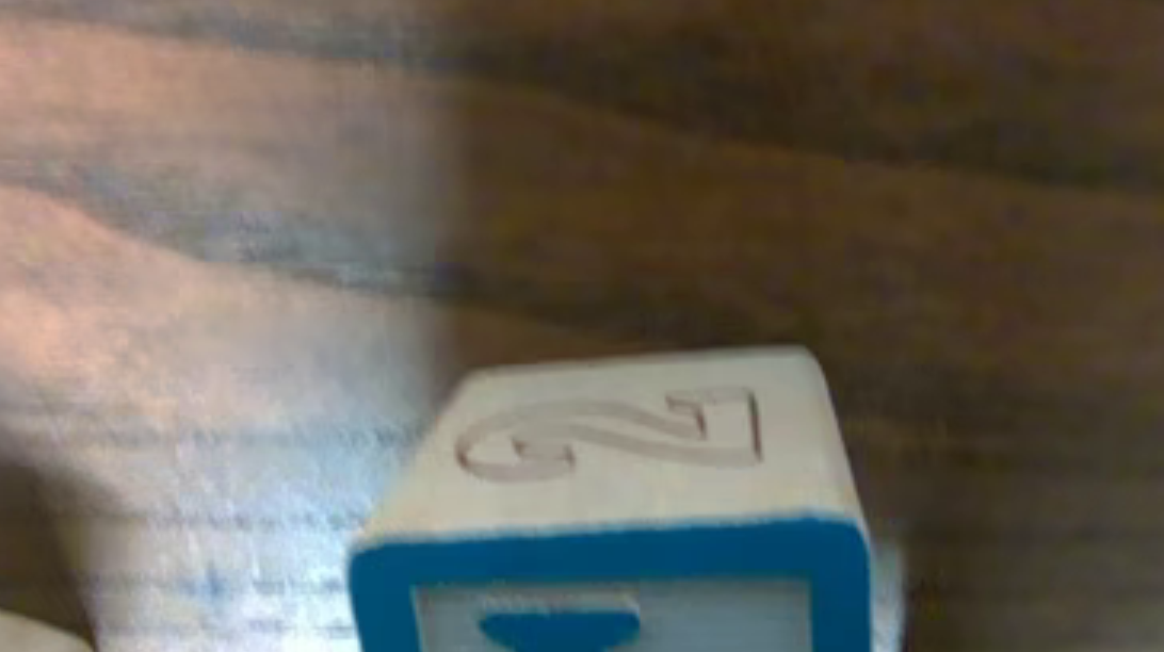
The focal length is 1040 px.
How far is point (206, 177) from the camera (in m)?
0.083
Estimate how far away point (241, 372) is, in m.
0.089
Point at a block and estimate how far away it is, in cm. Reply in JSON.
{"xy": [609, 567], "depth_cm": 5.8}
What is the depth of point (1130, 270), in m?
0.079
